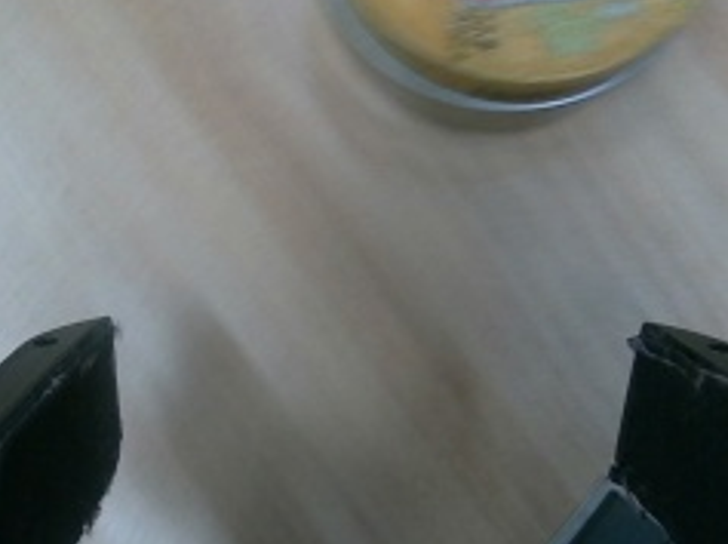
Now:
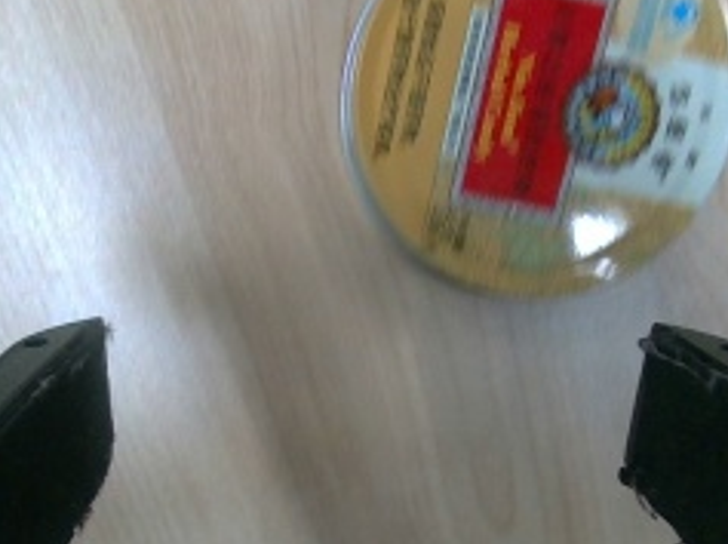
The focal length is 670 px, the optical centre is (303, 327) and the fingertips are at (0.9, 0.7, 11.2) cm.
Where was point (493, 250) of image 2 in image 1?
[529, 40]
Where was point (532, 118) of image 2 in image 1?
out of view
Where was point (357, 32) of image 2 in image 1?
out of view
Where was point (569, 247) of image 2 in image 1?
[609, 12]
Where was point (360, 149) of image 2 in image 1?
out of view
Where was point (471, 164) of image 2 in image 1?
out of view
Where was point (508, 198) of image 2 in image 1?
out of view
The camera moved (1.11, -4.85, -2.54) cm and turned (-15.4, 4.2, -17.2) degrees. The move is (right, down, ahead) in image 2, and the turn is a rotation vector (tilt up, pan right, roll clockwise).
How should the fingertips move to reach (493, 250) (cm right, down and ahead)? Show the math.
Same point in image 1: (529, 40)
Lens distortion: small
Corrected for the turn = (529, 40) rotated by (15.4, -4.2, 17.2) degrees = (618, -102)
Disparity in y = -102 - 250 = -352 px
Pixels from centre = -102 - 327 = -429 px
Depth = (focal length × move down - pixels from centre × move ahead) / disparity = (670 × (-4.85) - (-429) × (-2.54)) / (-352) = (-3249.5 - 1089.66) / (-352) = -4339.16 / (-352) = 12.3 cm
Right of the camera = (x - centre x) × depth / focal length = (493 - 303) × 12.3 / 670 = 3.5 cm
Down from the camera = (y - centre y) × depth / focal length = (250 - 327) × 12.3 / 670 = -1.4 cm
Offset = (right, down, depth) - fingertips = (3.5, -1.4, 12.3) - (0.9, 0.7, 11.2) = (2.6, -2.1, 1.1) cm
Would the fingertips close on that exact spot? no
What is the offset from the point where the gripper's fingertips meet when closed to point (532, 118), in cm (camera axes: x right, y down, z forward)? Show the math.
Same point in image 1: out of view, so can't triangulate
Depth by eye ≈ 11.8 cm
Right of the camera = (x - centre x) × depth / focal length = (532 - 303) × 11.8 / 670 = 4.0 cm
Down from the camera = (y - centre y) × depth / focal length = (118 - 327) × 11.8 / 670 = -3.7 cm
Offset = (right, down, depth) - fingertips = (4.0, -3.7, 11.8) - (0.9, 0.7, 11.2) = (3.1, -4.4, 0.6) cm
Would the fingertips close on that exact spot? no
